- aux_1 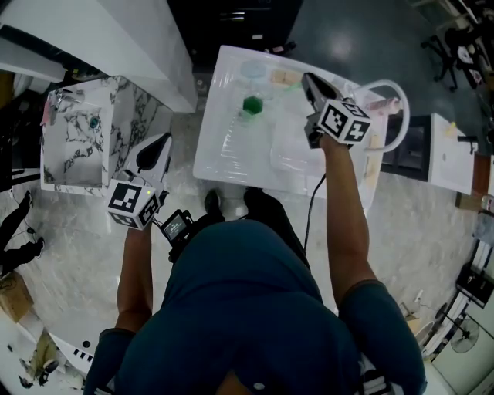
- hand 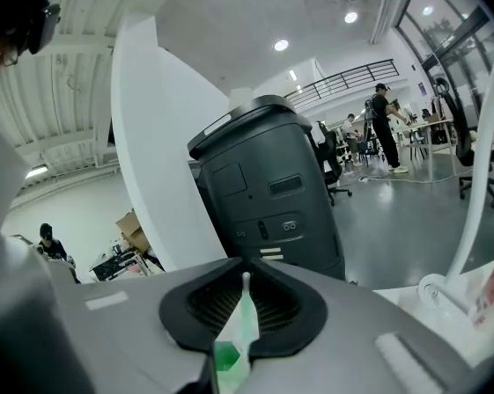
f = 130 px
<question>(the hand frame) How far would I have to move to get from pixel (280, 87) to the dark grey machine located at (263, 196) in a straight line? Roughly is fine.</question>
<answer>6.3 m</answer>
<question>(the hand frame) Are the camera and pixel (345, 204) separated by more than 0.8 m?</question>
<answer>yes</answer>
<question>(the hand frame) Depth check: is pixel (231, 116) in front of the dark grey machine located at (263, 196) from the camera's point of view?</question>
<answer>yes</answer>
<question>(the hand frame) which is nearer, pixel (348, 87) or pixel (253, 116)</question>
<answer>pixel (253, 116)</answer>
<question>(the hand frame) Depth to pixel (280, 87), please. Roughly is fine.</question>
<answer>4.5 m</answer>
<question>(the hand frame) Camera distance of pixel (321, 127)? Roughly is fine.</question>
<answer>1.5 m</answer>
